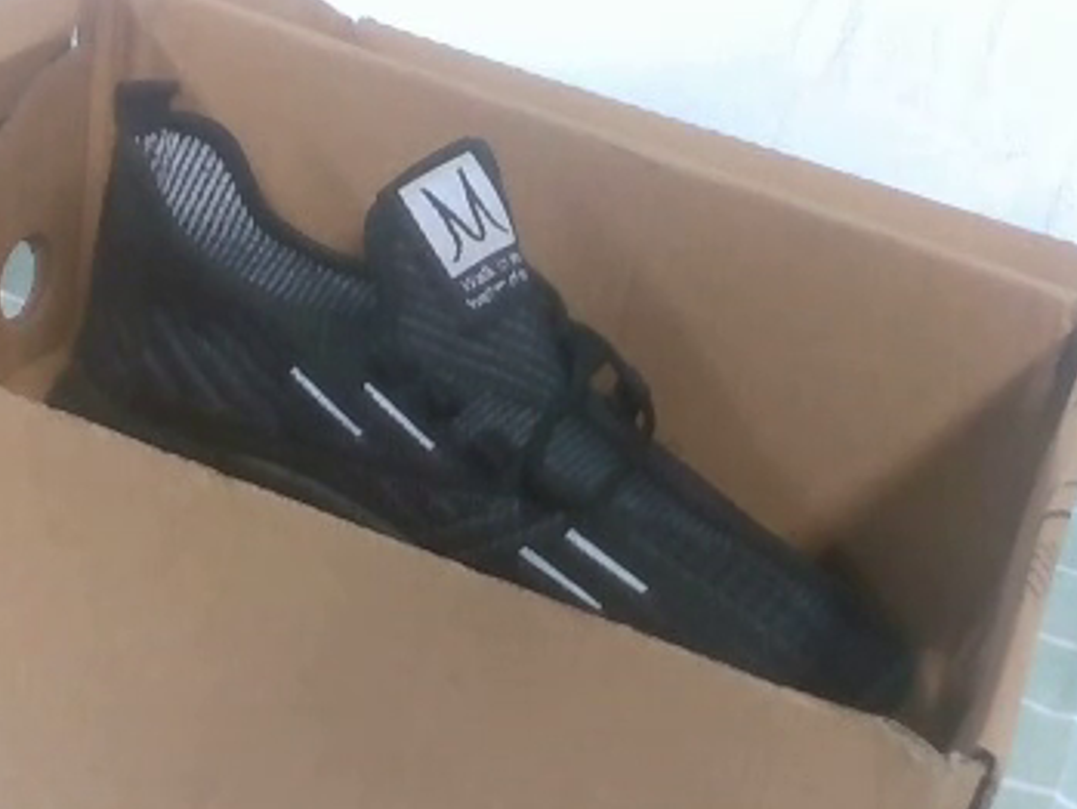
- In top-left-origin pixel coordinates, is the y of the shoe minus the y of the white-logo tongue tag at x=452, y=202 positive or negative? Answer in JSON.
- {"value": "positive"}
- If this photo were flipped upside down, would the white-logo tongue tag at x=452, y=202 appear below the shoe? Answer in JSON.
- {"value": "yes"}
